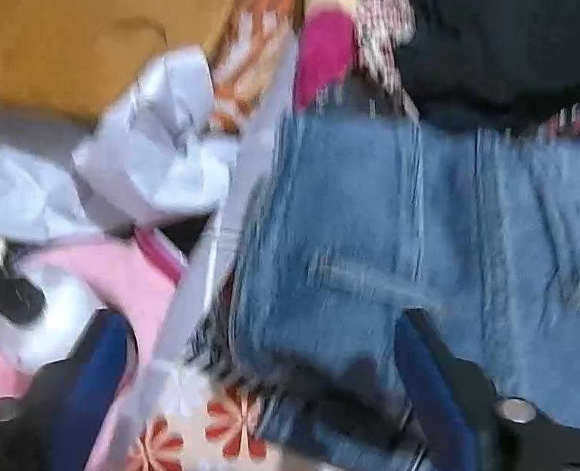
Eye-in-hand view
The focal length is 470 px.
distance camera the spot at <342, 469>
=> 0.186 metres
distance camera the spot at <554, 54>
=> 0.302 metres
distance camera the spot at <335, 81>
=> 0.314 metres
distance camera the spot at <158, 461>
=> 0.199 metres
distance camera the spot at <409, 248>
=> 0.185 metres
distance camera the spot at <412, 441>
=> 0.183 metres
